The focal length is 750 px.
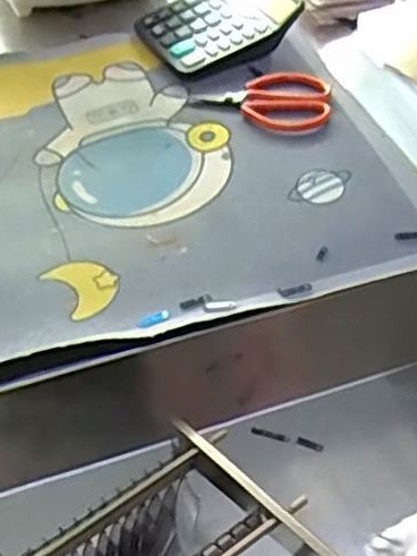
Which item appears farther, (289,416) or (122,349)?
(289,416)

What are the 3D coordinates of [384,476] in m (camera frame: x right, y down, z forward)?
(0.156, 0.175, 0.643)

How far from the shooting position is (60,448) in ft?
2.125

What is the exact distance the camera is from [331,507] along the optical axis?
2.034 ft

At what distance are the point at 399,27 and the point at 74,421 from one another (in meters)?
0.484

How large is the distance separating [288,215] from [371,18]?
25.8 centimetres

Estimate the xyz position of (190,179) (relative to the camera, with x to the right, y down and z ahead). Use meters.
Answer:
(-0.014, -0.081, 0.657)

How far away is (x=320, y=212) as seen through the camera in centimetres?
63.6

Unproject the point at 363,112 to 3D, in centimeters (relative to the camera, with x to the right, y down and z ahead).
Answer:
(14.4, -15.0, 71.7)

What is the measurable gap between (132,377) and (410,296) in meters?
0.279

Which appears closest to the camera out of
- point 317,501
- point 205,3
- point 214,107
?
point 317,501

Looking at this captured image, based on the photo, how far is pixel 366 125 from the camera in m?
0.706

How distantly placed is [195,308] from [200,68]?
288mm

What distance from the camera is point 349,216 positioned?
0.632 m

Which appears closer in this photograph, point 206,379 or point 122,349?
point 122,349

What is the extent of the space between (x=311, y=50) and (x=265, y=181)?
0.649ft

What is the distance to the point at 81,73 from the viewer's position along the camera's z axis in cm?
76.1

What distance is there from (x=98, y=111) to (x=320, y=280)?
0.914 feet

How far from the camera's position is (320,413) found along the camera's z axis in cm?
67.2

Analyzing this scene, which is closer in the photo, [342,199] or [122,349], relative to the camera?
[122,349]

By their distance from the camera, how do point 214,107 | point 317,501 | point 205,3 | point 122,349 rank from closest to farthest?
point 122,349 → point 317,501 → point 214,107 → point 205,3

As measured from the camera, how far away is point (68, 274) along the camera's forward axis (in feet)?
1.941

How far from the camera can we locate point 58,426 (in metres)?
0.651
